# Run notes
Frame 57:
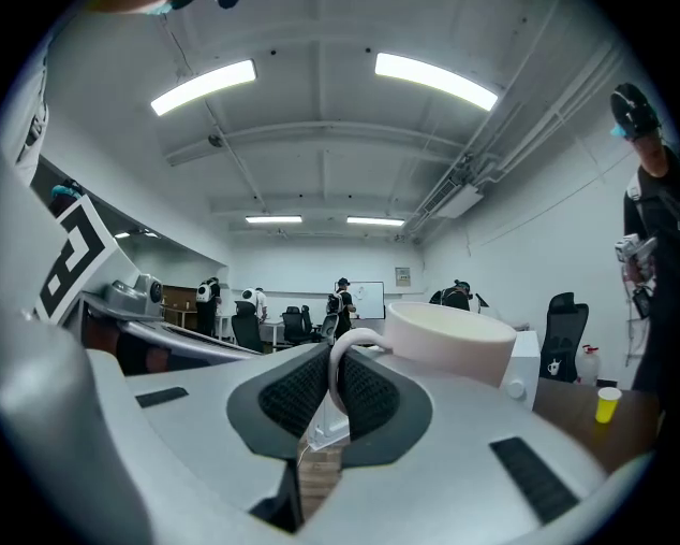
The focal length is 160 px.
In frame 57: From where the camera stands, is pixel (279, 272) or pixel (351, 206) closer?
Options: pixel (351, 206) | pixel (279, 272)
pixel (351, 206)

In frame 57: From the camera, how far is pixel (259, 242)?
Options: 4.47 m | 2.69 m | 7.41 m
4.47 m

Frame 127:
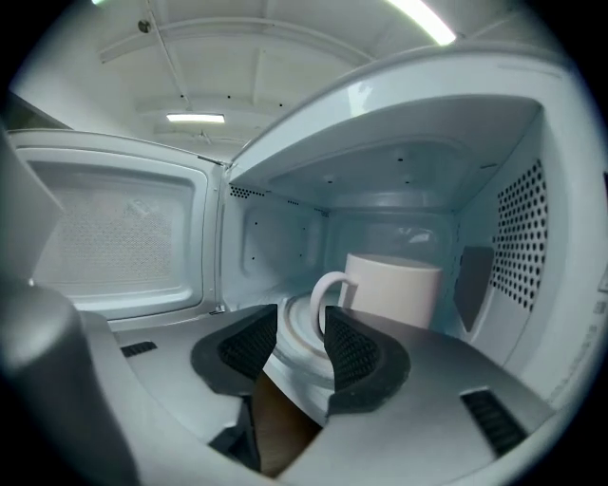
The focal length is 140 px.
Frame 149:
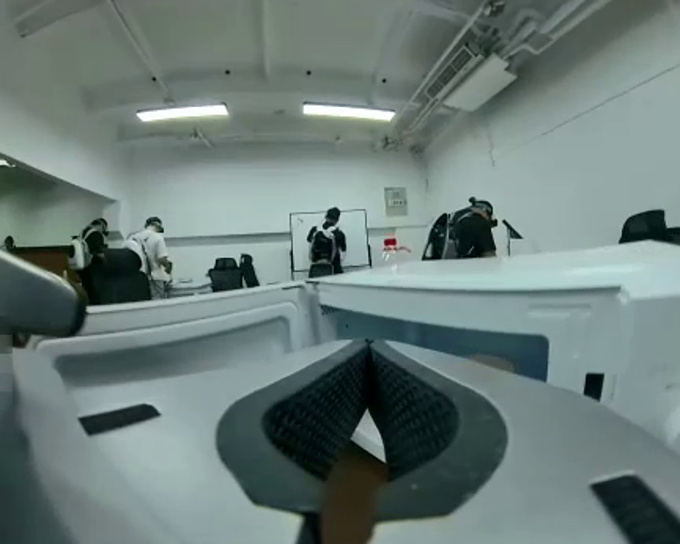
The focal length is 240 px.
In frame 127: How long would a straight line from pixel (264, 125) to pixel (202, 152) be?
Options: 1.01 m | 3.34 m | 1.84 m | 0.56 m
1.84 m

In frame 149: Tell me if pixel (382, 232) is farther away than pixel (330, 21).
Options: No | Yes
Yes

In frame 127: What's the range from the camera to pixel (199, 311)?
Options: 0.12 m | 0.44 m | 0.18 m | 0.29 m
0.18 m

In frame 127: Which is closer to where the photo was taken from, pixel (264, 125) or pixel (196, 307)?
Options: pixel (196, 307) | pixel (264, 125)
pixel (196, 307)

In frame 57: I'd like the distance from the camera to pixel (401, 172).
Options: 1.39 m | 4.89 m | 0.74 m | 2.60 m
2.60 m

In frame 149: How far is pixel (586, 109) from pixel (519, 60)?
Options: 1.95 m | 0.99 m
0.99 m

